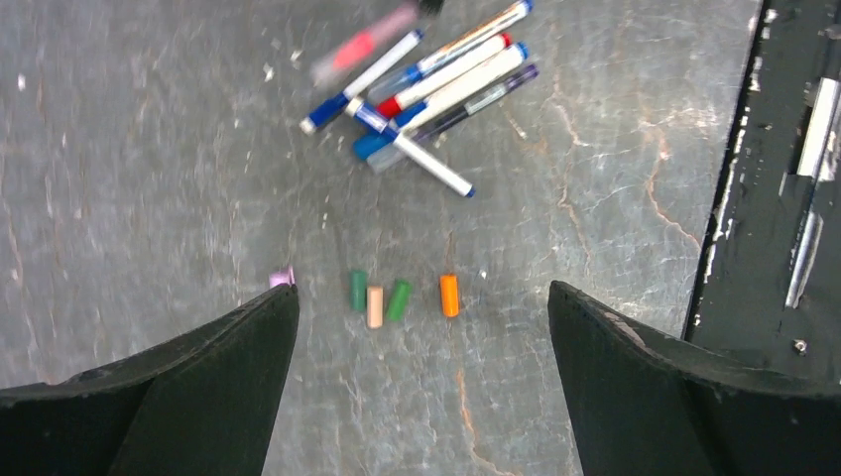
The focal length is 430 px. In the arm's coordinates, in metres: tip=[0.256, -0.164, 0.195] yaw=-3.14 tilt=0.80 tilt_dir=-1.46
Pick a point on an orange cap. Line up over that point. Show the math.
Orange cap: at (447, 280)
Spot straight below the gripper: (448, 241)
Error right in the picture ≈ 0.000 m
Error up in the picture ≈ -0.029 m
Picture right, in the arm's axes = (cos(yaw), sin(yaw)) = (cos(-3.14), sin(-3.14)) = (-1.000, -0.002)
Picture up, in the arm's axes = (-sin(yaw), cos(yaw)) = (0.002, -1.000)
Move = error right × picture right + error up × picture up = 0.000 × (-1.000, -0.002) + (-0.029) × (0.002, -1.000) = (0.000, 0.029) m
New position = tip + move = (0.256, -0.164) + (0.000, 0.029) = (0.256, -0.135) m
Length of the move = √(0.000² + 0.029²) = 0.029 m
Lined up already (within 0.02 m)? 0.029 ≥ 0.02, so no
